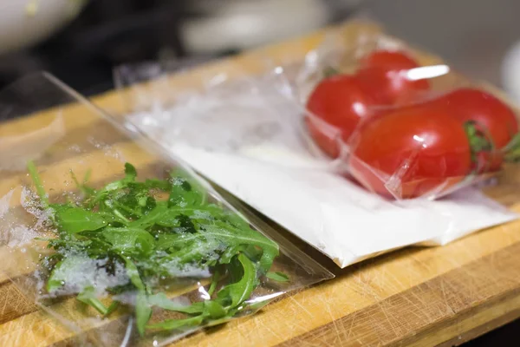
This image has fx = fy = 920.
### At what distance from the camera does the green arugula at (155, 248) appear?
34.2 cm.

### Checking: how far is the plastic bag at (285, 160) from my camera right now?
41.9 cm.

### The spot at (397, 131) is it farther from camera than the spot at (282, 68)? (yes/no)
No.

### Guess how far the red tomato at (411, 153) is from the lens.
38.4 cm.

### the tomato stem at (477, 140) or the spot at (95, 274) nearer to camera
The spot at (95, 274).

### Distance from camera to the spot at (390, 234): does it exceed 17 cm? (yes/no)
Yes.

